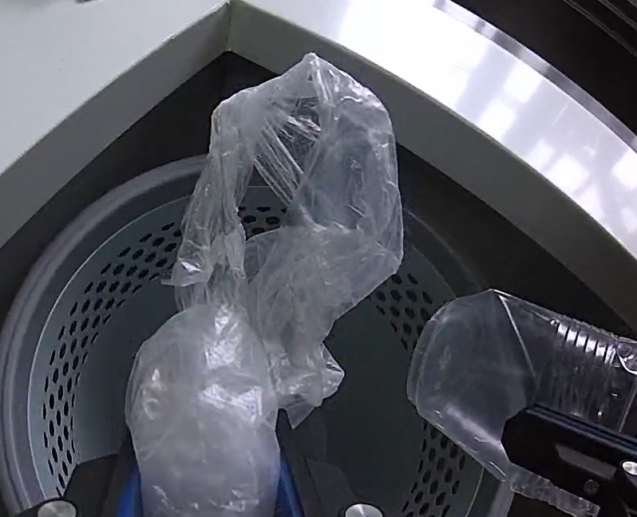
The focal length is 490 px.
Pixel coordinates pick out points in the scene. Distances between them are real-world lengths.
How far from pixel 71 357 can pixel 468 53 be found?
28.5 cm

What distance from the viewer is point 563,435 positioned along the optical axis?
0.434 feet

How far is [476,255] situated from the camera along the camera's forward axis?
0.29 m

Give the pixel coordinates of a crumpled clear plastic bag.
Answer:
(286, 242)

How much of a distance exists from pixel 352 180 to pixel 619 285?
0.20m

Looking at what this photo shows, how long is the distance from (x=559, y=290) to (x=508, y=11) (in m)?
0.47

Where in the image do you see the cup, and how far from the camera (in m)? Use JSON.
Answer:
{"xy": [526, 370], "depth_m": 0.161}

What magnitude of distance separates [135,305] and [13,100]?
17.0 cm

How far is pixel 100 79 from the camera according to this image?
0.18 metres

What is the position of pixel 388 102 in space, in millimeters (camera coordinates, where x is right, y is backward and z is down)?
(37, -237, -78)

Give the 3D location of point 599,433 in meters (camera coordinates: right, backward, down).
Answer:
(0.093, -0.131, 0.051)

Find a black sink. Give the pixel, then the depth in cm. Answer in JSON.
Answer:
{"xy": [565, 3], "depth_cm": 51.5}

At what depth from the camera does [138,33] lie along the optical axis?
20.2 centimetres

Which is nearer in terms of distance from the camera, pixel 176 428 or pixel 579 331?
pixel 176 428

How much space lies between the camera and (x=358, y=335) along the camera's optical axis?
36.4 centimetres

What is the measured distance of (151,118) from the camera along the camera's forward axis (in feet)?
0.78

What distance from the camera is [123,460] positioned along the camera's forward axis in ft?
0.28

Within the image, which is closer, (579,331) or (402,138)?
(579,331)

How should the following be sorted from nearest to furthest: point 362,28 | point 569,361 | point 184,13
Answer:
1. point 569,361
2. point 184,13
3. point 362,28

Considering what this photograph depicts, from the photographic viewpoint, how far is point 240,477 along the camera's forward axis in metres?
0.09
